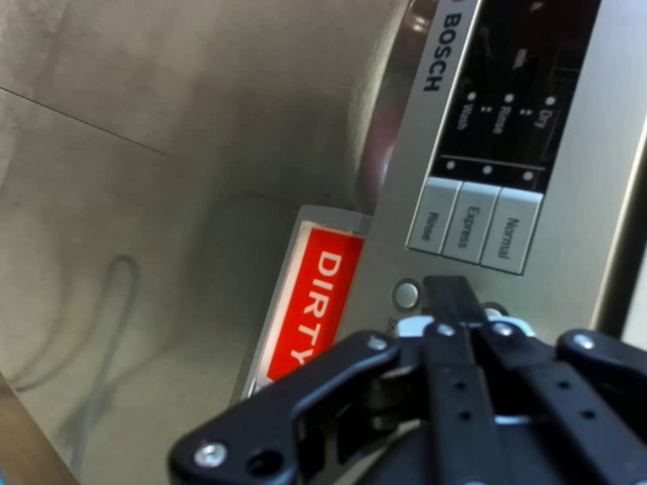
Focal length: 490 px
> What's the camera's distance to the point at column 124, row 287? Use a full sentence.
In camera coordinates, the point at column 124, row 287 has a depth of 14.6in.
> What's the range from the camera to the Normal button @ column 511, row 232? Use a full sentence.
The z-distance from the camera to the Normal button @ column 511, row 232 is 6.8in.
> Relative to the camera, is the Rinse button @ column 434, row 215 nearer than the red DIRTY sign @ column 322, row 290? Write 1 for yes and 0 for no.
1
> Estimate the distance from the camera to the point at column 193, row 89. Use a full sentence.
Measured from the camera, the point at column 193, row 89 is 14.6in away.
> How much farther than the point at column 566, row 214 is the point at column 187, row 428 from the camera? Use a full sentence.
The point at column 187, row 428 is more remote from the camera than the point at column 566, row 214 by 4.6in.
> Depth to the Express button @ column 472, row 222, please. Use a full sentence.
The estimated depth of the Express button @ column 472, row 222 from the camera is 7.1in.
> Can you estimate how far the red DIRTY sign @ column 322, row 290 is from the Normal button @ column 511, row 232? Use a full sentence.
Measured in 3D, the distance from the Normal button @ column 511, row 232 to the red DIRTY sign @ column 322, row 290 is 3.7in.
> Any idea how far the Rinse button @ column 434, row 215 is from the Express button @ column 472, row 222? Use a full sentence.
Between the Rinse button @ column 434, row 215 and the Express button @ column 472, row 222, the distance is 0.6in.
